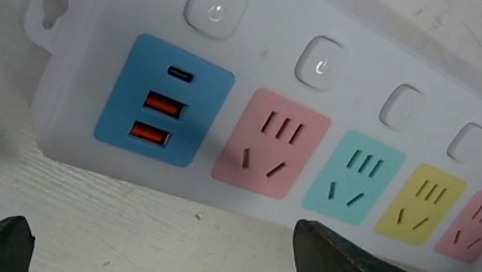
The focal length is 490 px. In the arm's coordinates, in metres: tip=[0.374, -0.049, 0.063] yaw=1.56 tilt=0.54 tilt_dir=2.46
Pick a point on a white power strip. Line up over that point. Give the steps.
White power strip: pixel (207, 80)
Going straight down, the gripper lands at: (123, 168)
Gap right in the image ≈ 0.020 m
Gap up in the image ≈ 0.041 m
Image right, in the arm's axes = (cos(yaw), sin(yaw)) = (cos(1.56), sin(1.56)) = (0.011, 1.000)
Image up, in the arm's axes = (-sin(yaw), cos(yaw)) = (-1.000, 0.011)
Move = gap right · image right + gap up · image up = 0.020 · (0.011, 1.000) + 0.041 · (-1.000, 0.011) = (-0.041, 0.020) m
New position = tip + move = (0.374, -0.049) + (-0.041, 0.020) = (0.333, -0.029) m
Distance to move = √((-0.041)² + 0.020²) = 0.046 m
Lined up before the move (within 0.02 m)? 0.046 ≥ 0.02, so no
